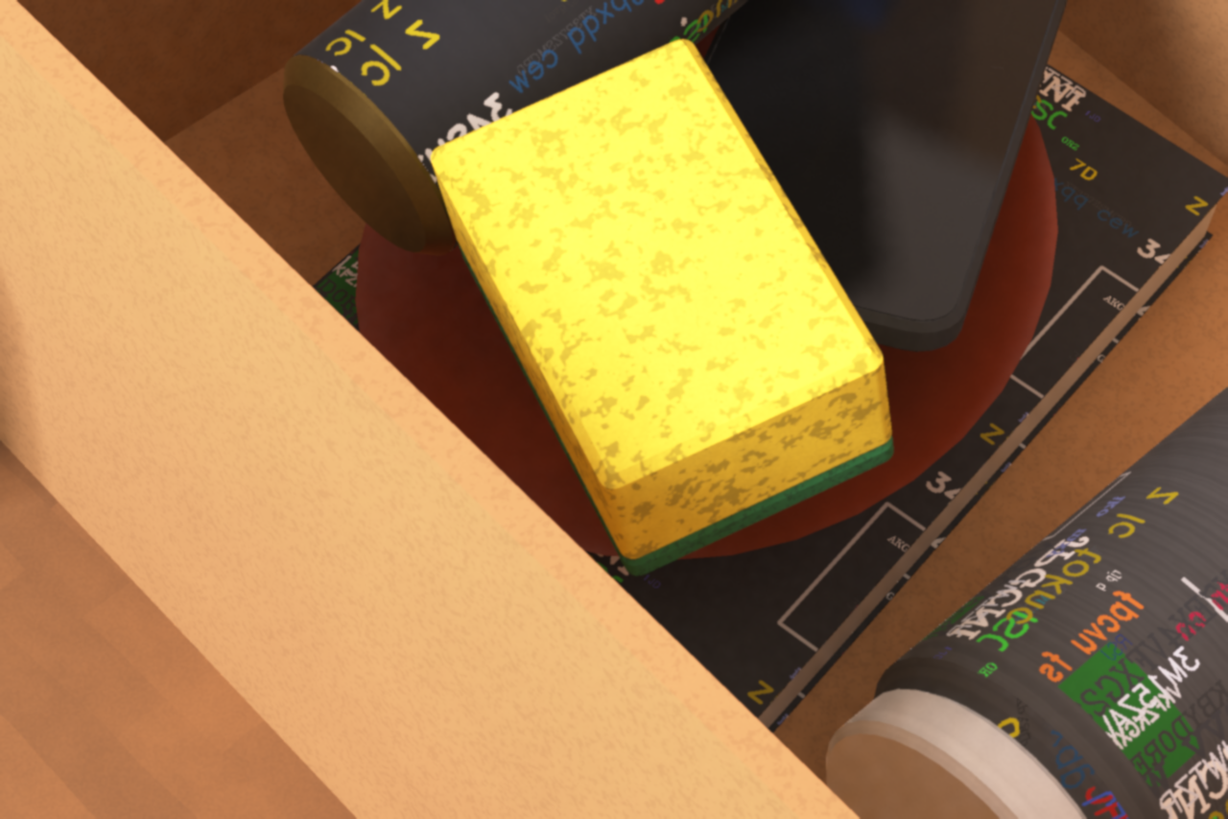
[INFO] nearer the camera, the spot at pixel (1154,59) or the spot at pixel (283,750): The spot at pixel (283,750).
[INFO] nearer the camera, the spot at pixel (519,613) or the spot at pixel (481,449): The spot at pixel (519,613).
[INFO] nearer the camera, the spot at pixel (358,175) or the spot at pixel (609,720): The spot at pixel (609,720).
